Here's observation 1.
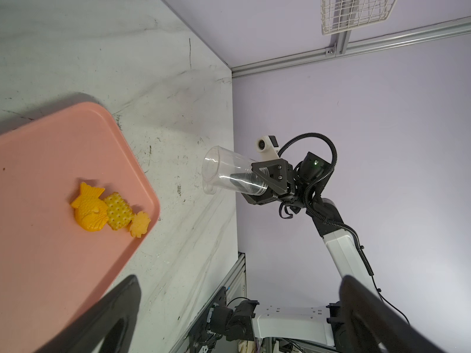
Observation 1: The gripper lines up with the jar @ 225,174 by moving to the left.
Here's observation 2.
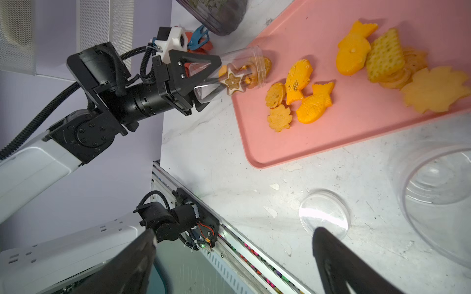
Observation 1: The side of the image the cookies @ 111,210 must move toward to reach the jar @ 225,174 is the right.
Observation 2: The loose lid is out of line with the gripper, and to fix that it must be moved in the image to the left.
